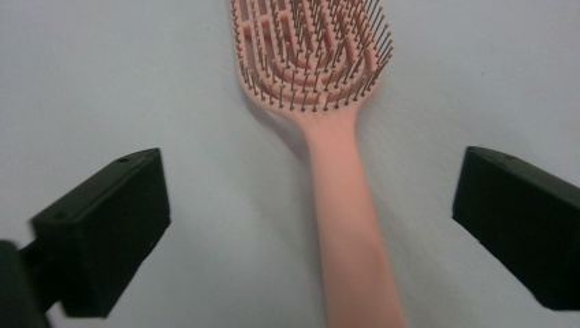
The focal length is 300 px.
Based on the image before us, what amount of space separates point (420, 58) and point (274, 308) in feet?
0.476

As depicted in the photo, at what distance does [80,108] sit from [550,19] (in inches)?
10.07

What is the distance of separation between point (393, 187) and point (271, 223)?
0.060 meters

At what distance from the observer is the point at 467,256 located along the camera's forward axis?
13.6 centimetres

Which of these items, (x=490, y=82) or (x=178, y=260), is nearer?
(x=178, y=260)

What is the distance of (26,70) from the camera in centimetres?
15.4

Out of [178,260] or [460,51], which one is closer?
[178,260]

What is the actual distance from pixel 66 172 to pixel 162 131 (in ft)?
0.161

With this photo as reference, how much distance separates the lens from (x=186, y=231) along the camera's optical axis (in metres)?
0.137

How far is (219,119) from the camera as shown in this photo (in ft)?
0.491

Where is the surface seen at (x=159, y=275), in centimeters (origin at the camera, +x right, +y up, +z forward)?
(-5.9, -5.0, 13.3)

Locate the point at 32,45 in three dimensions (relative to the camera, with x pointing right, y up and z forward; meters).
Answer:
(-0.137, 0.063, 0.157)

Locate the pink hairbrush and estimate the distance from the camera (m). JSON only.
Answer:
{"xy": [322, 123], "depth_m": 0.123}

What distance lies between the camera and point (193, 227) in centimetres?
13.8

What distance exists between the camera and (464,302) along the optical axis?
5.16 inches

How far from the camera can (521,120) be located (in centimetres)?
15.0

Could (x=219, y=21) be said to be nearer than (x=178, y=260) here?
No

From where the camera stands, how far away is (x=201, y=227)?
0.138 metres
